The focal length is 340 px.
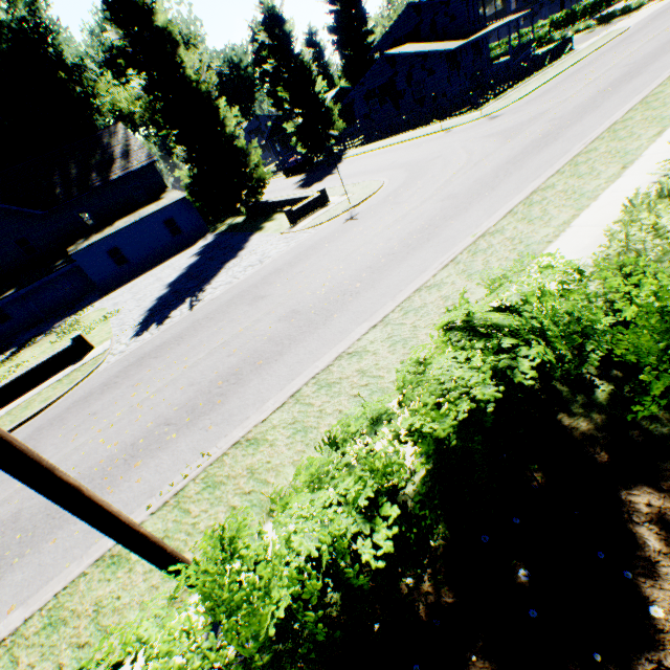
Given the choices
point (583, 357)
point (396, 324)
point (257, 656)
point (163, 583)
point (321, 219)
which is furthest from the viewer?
point (321, 219)

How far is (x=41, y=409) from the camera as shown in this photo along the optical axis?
1184cm

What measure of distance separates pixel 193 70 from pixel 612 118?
23.6 m

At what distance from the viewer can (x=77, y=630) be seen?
15.1 ft

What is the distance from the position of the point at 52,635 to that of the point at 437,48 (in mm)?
43351

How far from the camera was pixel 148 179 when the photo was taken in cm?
3128

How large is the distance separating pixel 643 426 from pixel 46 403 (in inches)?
638

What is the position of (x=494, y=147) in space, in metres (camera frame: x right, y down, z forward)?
(7.58, -8.92, 15.90)

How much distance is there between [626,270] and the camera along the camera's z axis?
3748 mm

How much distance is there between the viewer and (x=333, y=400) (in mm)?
6266

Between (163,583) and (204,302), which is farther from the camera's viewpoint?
(204,302)

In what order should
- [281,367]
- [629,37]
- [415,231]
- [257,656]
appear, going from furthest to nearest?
[629,37]
[415,231]
[281,367]
[257,656]

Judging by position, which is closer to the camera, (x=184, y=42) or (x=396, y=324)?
(x=396, y=324)

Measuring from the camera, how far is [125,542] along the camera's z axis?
327 cm

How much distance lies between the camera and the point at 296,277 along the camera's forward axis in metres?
12.4

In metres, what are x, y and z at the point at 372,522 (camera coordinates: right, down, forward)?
(0.29, 1.49, 2.65)

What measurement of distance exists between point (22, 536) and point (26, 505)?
1.08 metres

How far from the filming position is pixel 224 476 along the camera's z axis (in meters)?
5.82

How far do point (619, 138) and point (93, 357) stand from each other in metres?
20.8

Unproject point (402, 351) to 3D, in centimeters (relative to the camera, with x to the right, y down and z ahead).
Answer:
(133, 32, 661)

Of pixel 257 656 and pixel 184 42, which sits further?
pixel 184 42

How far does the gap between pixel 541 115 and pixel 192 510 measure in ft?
73.3

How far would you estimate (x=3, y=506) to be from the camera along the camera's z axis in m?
8.01
